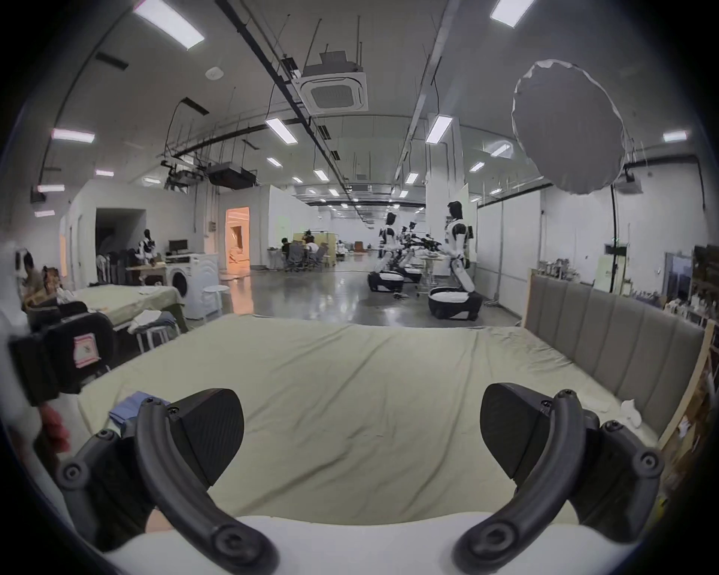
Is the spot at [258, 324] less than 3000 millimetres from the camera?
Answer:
yes
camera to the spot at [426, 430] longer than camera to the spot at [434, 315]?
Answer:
no
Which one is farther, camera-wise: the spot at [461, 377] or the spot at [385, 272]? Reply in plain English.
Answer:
Depth comparison of the spot at [461, 377] and the spot at [385, 272]: the farther is the spot at [385, 272].
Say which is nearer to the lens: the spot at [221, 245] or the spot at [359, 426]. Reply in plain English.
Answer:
In the comparison between the spot at [221, 245] and the spot at [359, 426], the closer to the camera is the spot at [359, 426].
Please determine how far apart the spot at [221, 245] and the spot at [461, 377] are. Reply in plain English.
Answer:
The real-world distance between the spot at [221, 245] and the spot at [461, 377] is approximately 8865 millimetres.
